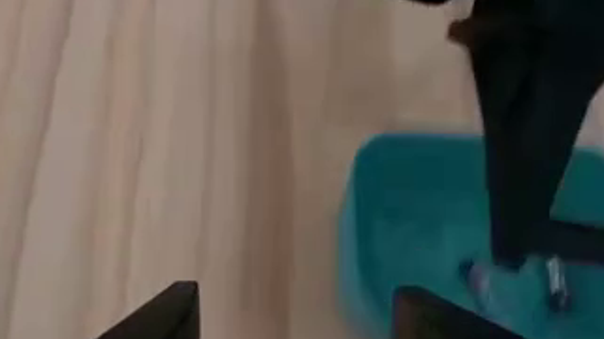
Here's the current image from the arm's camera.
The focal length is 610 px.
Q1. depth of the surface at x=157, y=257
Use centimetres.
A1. About 31.7 cm from the camera.

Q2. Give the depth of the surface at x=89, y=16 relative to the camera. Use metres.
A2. The camera is 0.372 m from the surface at x=89, y=16.

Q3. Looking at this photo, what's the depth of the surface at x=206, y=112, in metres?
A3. It's 0.361 m away.

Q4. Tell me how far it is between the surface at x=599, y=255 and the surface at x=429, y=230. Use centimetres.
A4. Somewhere around 15.7 cm.

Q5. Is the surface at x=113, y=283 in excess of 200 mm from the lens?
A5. Yep.

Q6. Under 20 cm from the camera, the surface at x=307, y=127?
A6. Nope.

